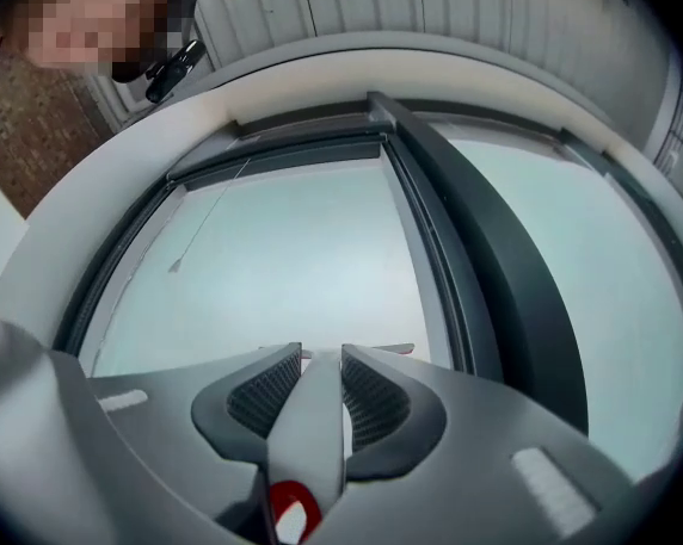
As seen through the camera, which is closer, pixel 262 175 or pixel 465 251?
pixel 465 251

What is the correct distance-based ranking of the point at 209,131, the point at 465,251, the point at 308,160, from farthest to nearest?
the point at 209,131 → the point at 308,160 → the point at 465,251

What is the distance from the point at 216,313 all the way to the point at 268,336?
0.12m

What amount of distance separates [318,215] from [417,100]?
1.17 m

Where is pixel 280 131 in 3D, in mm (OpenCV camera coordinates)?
(-380, -900, 915)

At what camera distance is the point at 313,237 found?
1.167ft

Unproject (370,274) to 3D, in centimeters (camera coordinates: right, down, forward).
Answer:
(4.9, 0.4, 30.0)

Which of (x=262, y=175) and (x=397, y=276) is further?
(x=262, y=175)

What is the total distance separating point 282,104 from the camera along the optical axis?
842mm

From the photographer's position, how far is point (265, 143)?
0.43m

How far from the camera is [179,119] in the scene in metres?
0.49

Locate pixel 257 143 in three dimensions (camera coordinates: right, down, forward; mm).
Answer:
(-253, -394, 436)

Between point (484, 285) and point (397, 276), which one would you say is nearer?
point (484, 285)

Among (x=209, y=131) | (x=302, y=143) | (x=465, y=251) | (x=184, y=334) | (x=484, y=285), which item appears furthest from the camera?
(x=209, y=131)

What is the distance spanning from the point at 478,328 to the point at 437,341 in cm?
6.3

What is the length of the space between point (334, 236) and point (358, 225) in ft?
0.18

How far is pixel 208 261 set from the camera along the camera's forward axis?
0.35 m

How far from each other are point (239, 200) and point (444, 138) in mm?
573

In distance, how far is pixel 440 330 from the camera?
0.21 metres

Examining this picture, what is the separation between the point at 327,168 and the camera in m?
0.51

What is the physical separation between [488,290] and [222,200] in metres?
0.69

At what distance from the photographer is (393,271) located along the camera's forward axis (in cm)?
30.0

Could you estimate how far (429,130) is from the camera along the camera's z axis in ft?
1.13
